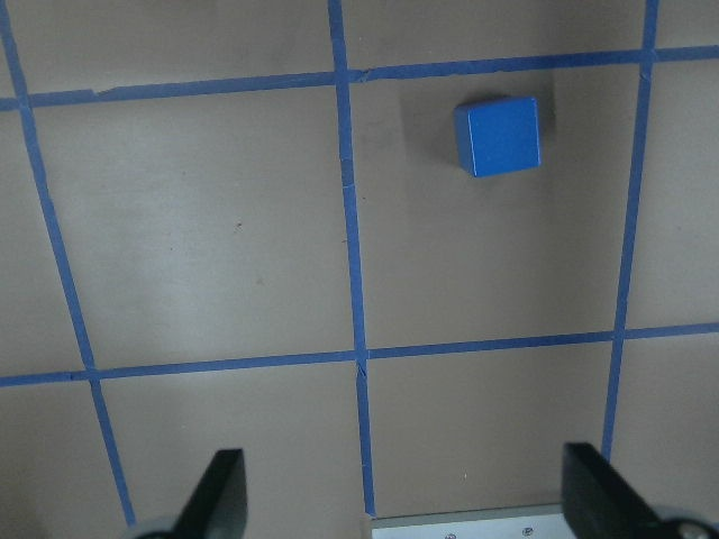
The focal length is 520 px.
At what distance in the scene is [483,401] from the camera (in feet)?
1.62

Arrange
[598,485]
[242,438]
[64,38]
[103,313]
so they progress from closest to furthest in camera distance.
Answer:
[598,485] < [64,38] < [103,313] < [242,438]

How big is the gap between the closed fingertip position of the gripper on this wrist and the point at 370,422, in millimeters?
348

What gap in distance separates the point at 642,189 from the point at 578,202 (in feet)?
0.18

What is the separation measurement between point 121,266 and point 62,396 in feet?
0.47

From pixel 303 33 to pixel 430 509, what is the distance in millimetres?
460

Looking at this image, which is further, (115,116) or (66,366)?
(66,366)

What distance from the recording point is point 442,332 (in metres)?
0.47

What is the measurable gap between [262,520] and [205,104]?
0.41 m

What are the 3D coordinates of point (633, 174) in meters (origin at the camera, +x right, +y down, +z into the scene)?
(0.224, -0.080, 0.429)

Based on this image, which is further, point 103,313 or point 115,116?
point 103,313

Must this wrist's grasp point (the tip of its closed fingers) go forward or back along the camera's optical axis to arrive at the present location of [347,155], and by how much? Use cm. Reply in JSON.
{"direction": "forward", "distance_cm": 25.6}

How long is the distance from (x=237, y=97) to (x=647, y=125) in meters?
0.33

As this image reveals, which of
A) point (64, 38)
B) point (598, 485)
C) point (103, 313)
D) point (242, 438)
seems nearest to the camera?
point (598, 485)

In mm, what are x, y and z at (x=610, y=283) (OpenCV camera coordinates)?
(220, 11, 459)

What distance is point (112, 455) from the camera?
0.50m

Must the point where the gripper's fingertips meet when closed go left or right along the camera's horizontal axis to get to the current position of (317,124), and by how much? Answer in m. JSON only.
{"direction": "left", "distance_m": 0.046}

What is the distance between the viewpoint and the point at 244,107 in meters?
0.40

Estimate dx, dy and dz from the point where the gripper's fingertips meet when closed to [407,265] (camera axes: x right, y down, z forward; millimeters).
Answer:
(28, -63, 287)

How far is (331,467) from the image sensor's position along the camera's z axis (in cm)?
51.3

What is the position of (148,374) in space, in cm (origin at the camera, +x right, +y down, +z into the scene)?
(-19.2, 9.4, 47.3)

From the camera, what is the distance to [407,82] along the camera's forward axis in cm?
40.0

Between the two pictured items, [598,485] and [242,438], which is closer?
[598,485]

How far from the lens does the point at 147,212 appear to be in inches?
16.75

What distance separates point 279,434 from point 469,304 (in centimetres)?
21.8

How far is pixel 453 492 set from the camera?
528 mm

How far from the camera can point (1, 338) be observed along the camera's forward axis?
1.495 feet
